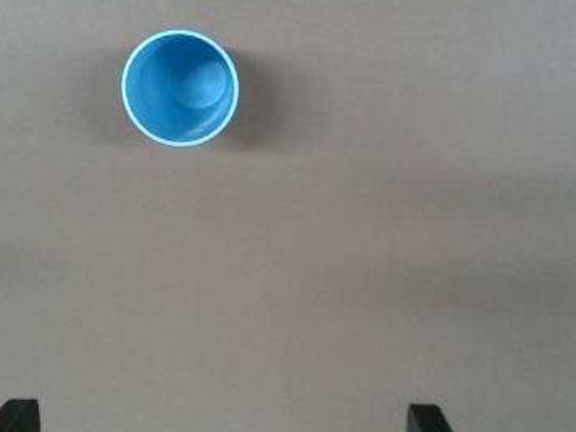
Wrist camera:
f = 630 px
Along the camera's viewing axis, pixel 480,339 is 22.5 inches out.
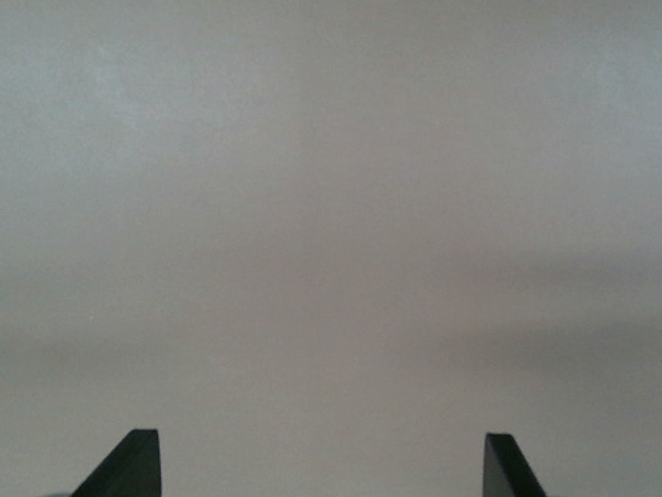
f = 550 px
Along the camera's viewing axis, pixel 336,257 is 22.0 inches out.
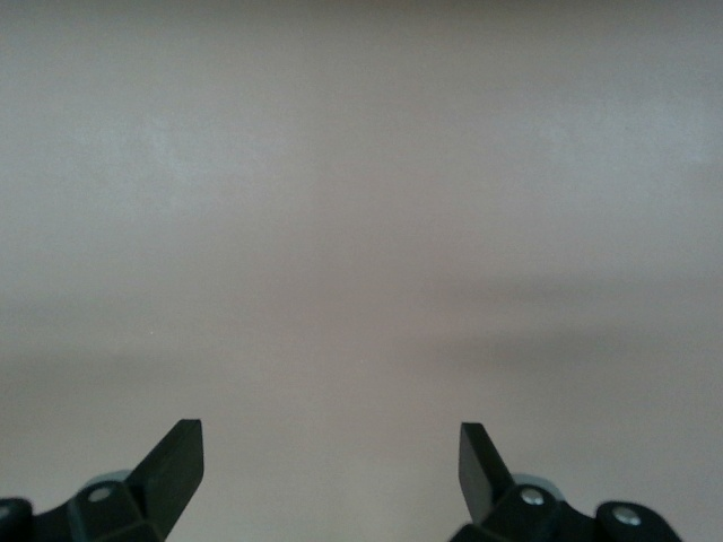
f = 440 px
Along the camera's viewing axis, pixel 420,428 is 23.0 inches out.
